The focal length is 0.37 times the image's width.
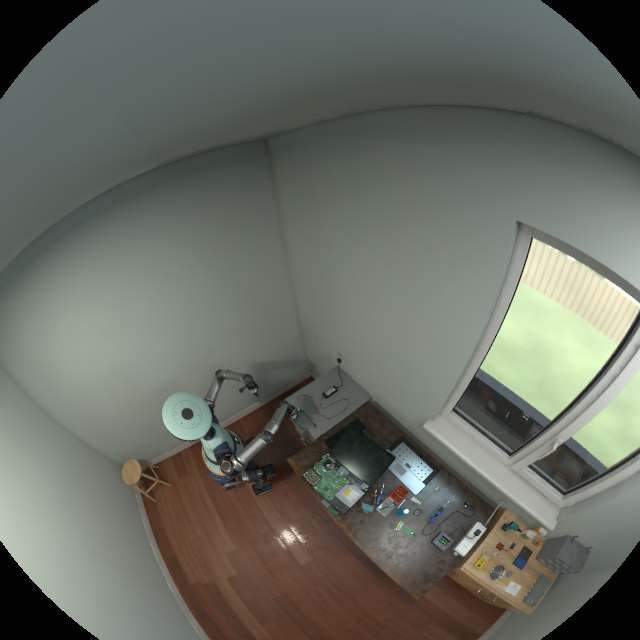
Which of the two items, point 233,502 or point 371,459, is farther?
point 233,502

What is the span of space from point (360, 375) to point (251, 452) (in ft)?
3.19

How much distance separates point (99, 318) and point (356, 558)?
8.831 ft

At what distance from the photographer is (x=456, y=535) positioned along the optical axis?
2.594ft

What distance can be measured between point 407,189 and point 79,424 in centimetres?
292.6

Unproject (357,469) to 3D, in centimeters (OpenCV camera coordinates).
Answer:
(23.3, 92.7, 123.6)

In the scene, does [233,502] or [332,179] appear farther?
[233,502]

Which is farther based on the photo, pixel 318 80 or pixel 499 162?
pixel 499 162

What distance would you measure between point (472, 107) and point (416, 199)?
1.312 feet

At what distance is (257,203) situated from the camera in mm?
1463

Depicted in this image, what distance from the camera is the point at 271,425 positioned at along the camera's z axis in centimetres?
126.6

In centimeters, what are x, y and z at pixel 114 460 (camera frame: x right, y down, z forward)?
(-226.5, 154.9, 152.6)

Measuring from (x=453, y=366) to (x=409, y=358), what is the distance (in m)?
0.28

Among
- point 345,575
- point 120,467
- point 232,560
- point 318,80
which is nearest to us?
point 318,80

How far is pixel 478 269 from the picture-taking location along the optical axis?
0.64 m

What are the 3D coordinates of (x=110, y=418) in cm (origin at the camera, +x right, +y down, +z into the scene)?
(-190.0, 89.3, 138.2)

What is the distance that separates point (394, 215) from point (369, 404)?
1.32 metres

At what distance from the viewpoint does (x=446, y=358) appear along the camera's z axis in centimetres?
93.7

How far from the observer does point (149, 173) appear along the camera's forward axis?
3.035 ft

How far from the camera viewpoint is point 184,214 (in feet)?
3.94

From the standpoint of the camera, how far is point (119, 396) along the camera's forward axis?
1.39 metres

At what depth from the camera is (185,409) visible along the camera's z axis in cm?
103.9

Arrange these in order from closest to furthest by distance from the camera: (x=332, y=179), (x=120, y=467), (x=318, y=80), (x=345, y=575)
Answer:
1. (x=318, y=80)
2. (x=332, y=179)
3. (x=345, y=575)
4. (x=120, y=467)
